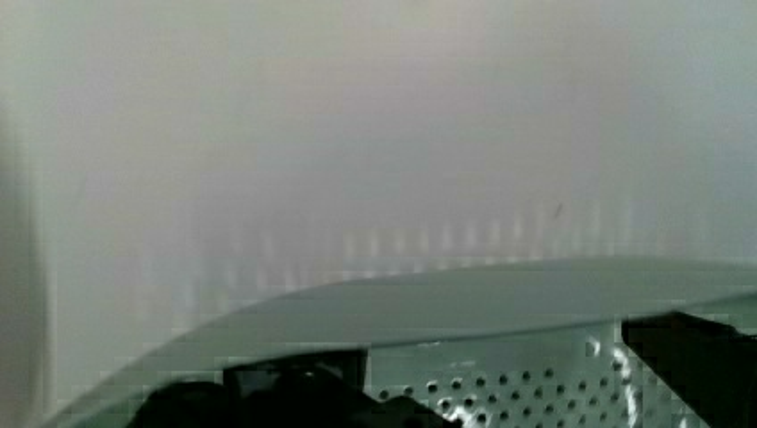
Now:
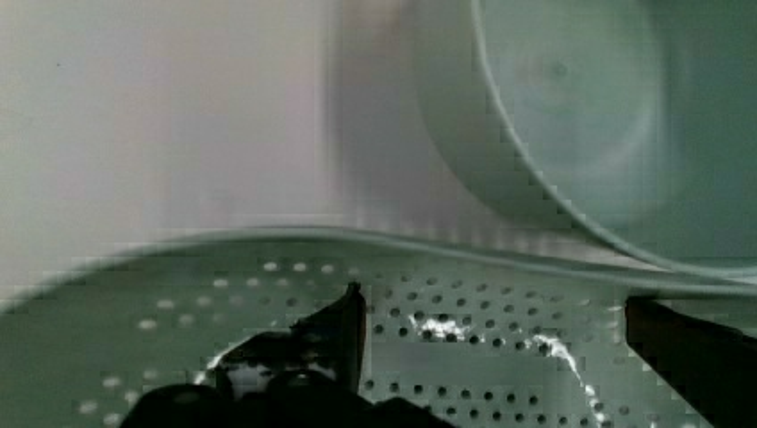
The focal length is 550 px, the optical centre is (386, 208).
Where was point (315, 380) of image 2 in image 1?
on the gripper
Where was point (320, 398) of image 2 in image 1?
on the gripper
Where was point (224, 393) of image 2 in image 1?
on the gripper
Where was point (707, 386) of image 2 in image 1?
on the gripper
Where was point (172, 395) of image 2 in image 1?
on the gripper
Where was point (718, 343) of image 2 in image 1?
on the gripper
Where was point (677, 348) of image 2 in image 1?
on the gripper
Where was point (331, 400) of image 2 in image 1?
on the gripper
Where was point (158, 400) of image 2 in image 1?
on the gripper
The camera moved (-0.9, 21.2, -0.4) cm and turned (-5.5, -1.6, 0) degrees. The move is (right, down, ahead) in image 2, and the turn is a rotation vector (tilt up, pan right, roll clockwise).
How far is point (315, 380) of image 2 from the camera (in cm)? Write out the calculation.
Same point in image 1: it moves with the camera, so can't triangulate
Depth by eye ≈ 10.1 cm
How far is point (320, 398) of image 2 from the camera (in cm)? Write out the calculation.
Same point in image 1: it moves with the camera, so can't triangulate
Depth by eye ≈ 9.7 cm
